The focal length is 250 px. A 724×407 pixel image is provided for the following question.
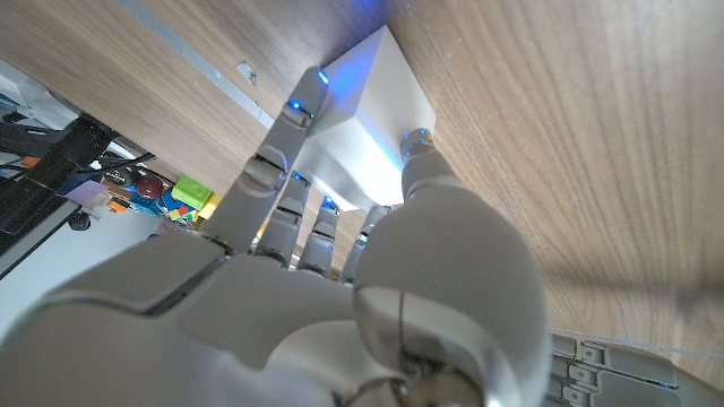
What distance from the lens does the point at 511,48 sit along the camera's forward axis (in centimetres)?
12.8

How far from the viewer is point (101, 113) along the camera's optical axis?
0.324 meters

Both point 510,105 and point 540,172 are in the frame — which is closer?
point 510,105

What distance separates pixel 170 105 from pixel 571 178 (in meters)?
0.369

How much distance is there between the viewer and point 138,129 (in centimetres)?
32.8

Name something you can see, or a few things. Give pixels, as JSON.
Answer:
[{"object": "cube", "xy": [368, 119]}]

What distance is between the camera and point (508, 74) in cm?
13.9

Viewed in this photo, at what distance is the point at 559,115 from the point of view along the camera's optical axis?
0.149 meters

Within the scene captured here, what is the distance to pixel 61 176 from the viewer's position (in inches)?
14.03

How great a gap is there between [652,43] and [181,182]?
0.564m

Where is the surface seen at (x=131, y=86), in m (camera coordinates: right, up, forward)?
(-0.231, 0.117, 0.257)

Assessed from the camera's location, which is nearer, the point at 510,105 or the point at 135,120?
the point at 510,105

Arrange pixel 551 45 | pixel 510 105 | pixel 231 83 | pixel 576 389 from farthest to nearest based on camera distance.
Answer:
pixel 576 389, pixel 231 83, pixel 510 105, pixel 551 45

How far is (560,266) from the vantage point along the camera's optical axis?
283mm

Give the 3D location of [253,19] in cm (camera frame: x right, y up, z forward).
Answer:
(-6.5, 11.1, 15.8)

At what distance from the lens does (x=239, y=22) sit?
163 mm

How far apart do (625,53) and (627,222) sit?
0.143 metres

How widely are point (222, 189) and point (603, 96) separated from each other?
447 millimetres
